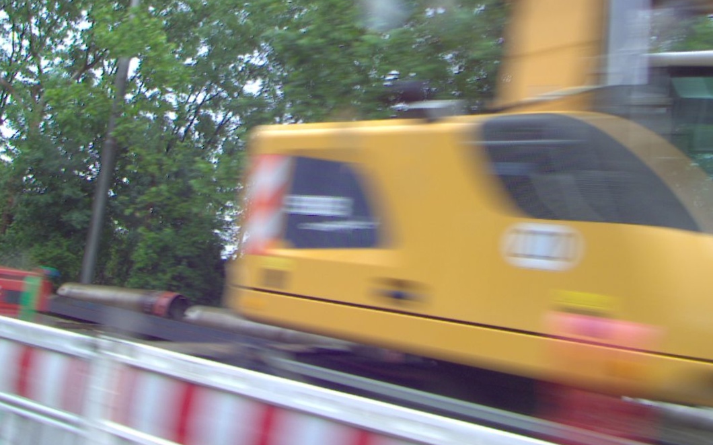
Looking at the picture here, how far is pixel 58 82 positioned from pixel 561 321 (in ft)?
52.3

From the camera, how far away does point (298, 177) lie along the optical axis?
11.9 ft

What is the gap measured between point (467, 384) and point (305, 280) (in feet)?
3.25

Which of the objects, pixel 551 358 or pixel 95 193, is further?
pixel 95 193

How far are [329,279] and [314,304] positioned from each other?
15 centimetres

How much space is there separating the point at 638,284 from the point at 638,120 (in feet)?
3.46

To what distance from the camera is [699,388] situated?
9.02ft

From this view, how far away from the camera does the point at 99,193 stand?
55.0ft

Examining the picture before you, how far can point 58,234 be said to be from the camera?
1661 cm

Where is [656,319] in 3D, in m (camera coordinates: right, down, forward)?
(1.13, 0.36, 2.67)

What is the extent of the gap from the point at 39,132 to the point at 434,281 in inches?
723

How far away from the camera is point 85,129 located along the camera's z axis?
56.9 ft

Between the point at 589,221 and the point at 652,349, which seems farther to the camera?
the point at 589,221

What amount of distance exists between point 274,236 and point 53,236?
14777 mm

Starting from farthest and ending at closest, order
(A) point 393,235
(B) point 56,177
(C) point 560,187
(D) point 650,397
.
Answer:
1. (B) point 56,177
2. (A) point 393,235
3. (C) point 560,187
4. (D) point 650,397

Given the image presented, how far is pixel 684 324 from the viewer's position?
8.69 ft

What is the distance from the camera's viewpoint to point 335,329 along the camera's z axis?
3390 mm

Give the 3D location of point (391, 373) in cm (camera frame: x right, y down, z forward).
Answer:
(21, 87, 399)

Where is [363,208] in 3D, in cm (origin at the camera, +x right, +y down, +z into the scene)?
(3, -7, 341)

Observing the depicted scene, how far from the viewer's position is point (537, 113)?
10.6 feet

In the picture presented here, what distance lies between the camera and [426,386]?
399cm

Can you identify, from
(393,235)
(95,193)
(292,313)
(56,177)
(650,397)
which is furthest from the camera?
(95,193)

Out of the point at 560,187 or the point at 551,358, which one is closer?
the point at 551,358
